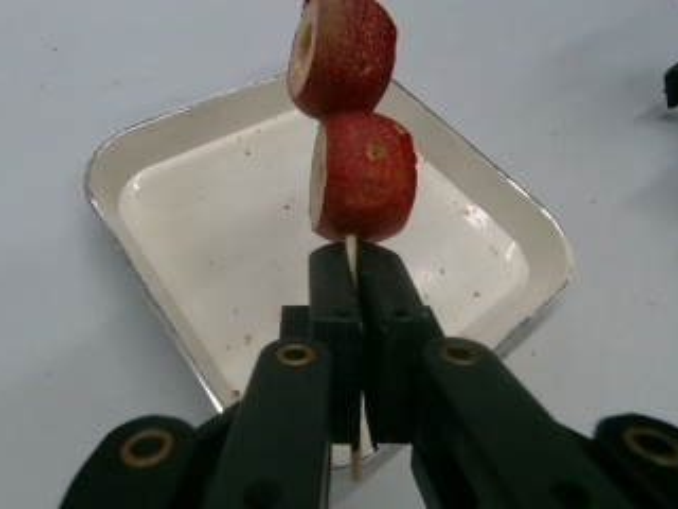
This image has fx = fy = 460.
The camera is separated from the thin wooden skewer located at <350, 249> by 10 centimeters.
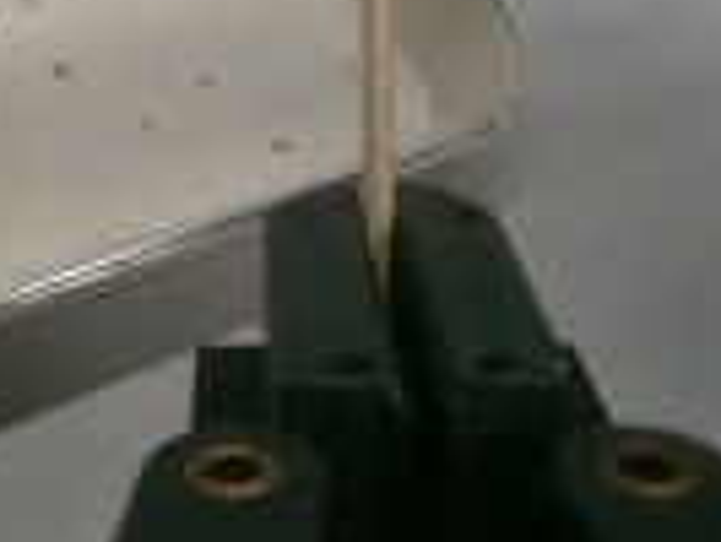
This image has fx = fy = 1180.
The camera is separated from the spot at <566, 13> by 24 centimeters.
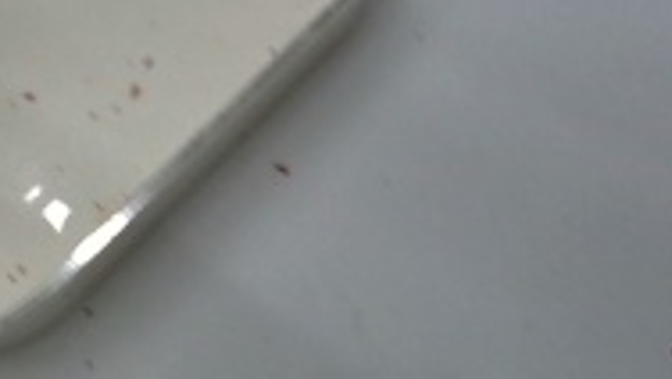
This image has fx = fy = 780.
The camera is separated from the tray located at <16, 73> by 19 centimeters.
